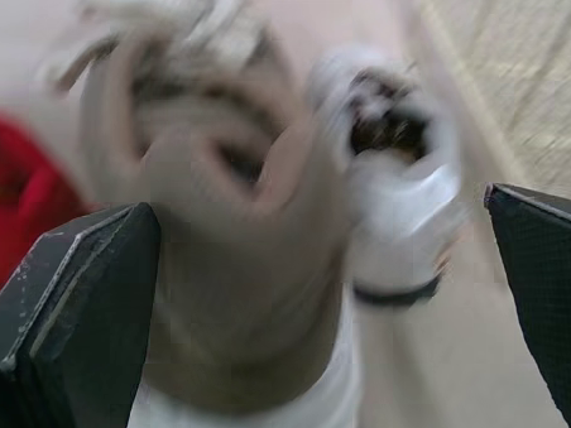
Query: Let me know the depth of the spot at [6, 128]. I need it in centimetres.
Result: 16.2
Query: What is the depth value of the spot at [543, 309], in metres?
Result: 0.083
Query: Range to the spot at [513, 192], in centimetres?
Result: 9.4
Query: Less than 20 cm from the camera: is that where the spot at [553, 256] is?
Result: Yes.
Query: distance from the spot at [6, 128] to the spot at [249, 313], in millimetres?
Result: 119
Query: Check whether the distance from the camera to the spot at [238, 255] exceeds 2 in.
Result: Yes.
